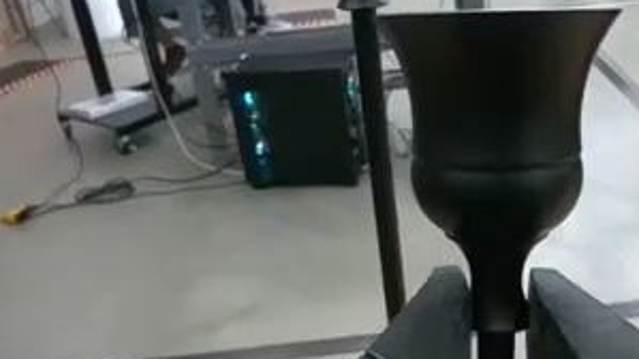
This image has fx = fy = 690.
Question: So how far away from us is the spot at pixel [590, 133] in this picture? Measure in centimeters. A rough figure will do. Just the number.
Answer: 285

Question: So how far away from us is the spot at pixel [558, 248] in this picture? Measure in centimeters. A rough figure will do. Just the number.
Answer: 210

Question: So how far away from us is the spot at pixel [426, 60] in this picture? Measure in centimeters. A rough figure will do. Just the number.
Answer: 8

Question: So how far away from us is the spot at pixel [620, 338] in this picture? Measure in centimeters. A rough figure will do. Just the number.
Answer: 8

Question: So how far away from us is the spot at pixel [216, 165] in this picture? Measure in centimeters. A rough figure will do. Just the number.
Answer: 308

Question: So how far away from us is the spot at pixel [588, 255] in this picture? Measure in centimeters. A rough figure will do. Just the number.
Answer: 205

